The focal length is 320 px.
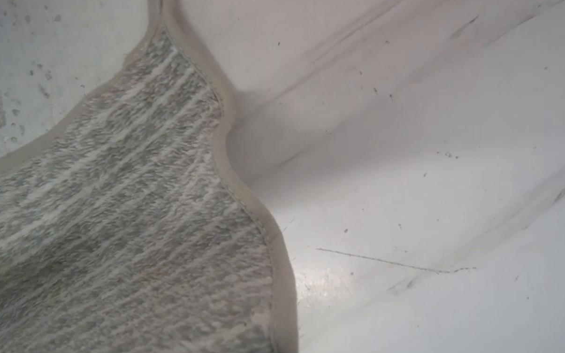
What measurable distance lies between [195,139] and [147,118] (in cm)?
2.9

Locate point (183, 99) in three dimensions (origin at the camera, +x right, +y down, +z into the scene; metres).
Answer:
(-0.053, -0.039, 0.177)

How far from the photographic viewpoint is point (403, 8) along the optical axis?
0.563 ft

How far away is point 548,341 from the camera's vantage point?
18.7 centimetres

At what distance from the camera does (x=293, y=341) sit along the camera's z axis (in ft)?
0.302

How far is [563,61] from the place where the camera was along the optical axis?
0.170 m

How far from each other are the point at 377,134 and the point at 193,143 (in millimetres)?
104

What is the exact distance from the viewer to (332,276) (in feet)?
0.625

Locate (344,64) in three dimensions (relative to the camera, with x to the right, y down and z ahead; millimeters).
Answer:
(34, -57, 176)

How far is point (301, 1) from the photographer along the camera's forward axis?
0.570ft

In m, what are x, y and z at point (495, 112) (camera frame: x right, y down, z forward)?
(0.120, -0.033, 0.175)

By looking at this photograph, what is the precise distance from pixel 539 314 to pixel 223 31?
0.805ft

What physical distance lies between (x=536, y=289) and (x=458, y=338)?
0.055 metres

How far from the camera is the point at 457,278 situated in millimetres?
186

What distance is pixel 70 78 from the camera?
0.605 feet

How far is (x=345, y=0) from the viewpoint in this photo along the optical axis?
0.173 metres

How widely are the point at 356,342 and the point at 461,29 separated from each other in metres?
0.181

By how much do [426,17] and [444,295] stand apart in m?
0.151
